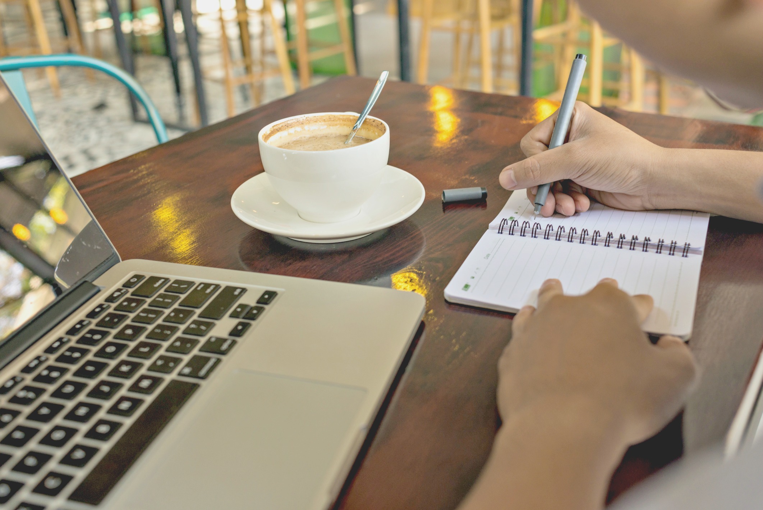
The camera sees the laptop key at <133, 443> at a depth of 36.9 cm.
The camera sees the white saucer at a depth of 54.6 cm.
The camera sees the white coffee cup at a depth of 51.7 cm.
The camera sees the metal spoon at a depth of 59.4 cm.
